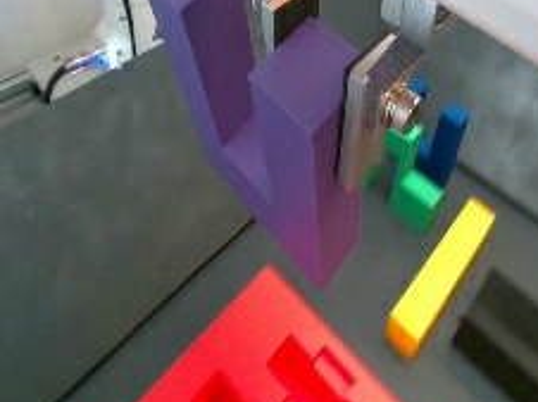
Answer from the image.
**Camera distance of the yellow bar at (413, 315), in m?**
0.417

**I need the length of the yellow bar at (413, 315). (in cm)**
20.6

